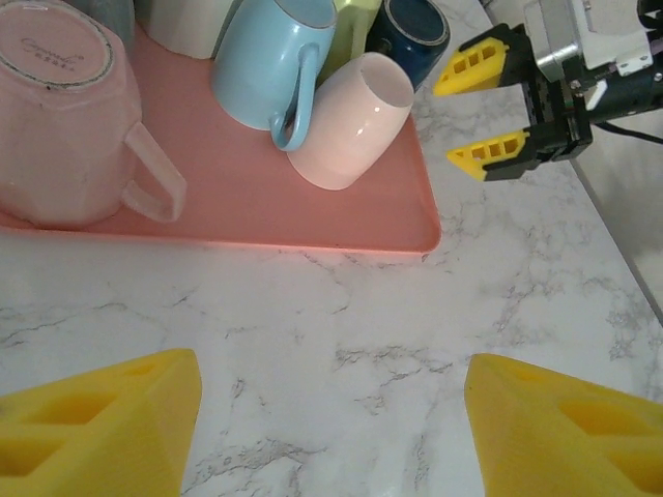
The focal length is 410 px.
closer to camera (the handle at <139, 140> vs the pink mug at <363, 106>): The handle.
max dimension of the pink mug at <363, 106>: 11.8 centimetres.
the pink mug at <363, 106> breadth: 7.1 centimetres.
